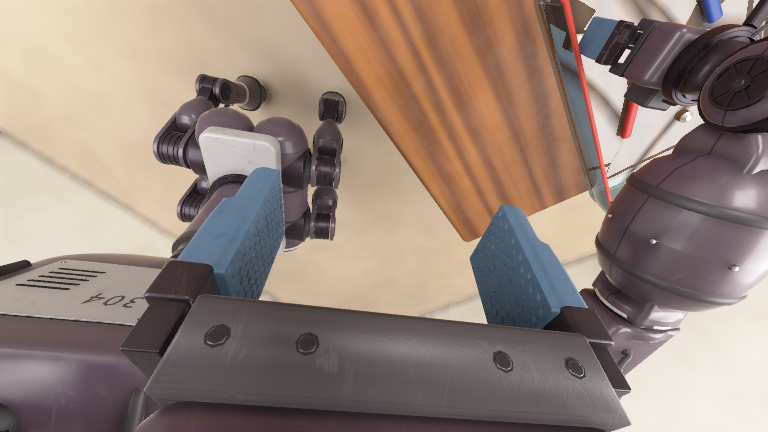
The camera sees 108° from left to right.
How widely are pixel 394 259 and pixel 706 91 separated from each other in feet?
5.506

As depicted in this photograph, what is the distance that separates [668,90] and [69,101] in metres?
1.912

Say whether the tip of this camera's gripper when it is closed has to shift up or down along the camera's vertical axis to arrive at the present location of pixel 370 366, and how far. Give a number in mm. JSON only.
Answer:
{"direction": "down", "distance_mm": 29}

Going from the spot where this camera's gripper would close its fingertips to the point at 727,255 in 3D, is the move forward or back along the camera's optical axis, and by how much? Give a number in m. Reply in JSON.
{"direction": "forward", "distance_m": 0.097}

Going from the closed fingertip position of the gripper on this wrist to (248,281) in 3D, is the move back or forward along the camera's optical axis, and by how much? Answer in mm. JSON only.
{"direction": "back", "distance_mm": 37}

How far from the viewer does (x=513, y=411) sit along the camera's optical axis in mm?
56

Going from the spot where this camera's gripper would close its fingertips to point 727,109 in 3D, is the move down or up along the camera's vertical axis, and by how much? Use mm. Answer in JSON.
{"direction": "up", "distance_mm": 87}

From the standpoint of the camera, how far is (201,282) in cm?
7.0

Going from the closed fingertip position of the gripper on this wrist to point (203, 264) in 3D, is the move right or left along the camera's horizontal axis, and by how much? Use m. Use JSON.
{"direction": "left", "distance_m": 0.049}

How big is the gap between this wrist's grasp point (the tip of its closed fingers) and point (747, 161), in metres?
0.303

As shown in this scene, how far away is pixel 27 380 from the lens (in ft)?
0.833

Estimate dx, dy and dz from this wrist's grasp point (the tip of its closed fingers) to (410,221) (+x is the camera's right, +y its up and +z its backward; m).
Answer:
(0.154, -0.031, -1.516)

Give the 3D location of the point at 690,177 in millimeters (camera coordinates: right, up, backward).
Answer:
(262, 33, -240)

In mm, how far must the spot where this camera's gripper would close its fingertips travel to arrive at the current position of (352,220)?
1521

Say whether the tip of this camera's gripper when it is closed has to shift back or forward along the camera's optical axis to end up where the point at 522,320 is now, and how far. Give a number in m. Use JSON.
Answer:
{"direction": "back", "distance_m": 0.033}

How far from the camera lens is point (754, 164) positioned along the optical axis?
0.219 m

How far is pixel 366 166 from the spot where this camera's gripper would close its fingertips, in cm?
130.7

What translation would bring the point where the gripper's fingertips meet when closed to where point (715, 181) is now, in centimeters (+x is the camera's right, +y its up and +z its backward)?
(26.8, 3.0, -9.7)

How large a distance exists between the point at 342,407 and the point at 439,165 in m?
0.549

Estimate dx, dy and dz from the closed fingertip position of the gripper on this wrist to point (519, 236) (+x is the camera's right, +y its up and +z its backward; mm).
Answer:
(51, -6, 22)
